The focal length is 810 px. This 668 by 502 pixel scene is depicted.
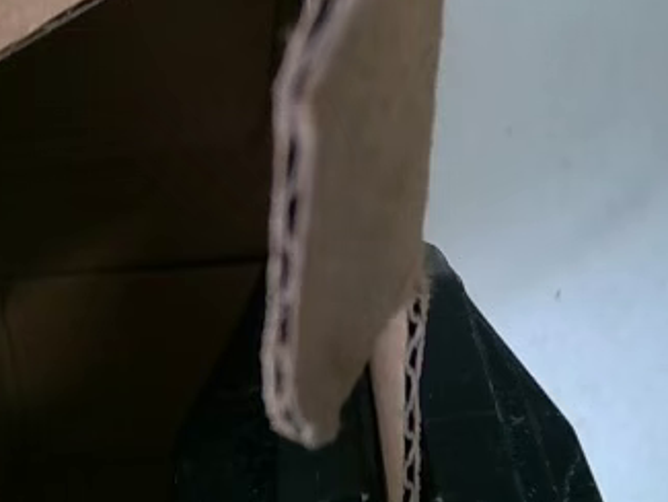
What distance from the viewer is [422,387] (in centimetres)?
6.9

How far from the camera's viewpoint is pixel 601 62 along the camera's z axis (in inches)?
7.20

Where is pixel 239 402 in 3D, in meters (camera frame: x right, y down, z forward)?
(-0.008, 0.012, 0.068)

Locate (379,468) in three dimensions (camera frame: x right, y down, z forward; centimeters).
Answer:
(0.4, 1.7, 6.7)

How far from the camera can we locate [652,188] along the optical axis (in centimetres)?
19.1

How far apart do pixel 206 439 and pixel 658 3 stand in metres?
0.163

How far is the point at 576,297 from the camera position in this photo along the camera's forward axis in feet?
0.618

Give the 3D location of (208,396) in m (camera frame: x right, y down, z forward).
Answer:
(-0.011, 0.012, 0.068)

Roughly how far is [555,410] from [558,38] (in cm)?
12.8

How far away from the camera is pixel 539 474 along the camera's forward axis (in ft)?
0.214

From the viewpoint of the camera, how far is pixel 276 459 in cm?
6.5

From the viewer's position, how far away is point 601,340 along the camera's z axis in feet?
0.630

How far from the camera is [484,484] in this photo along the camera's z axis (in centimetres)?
6.4

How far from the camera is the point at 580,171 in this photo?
18.5cm
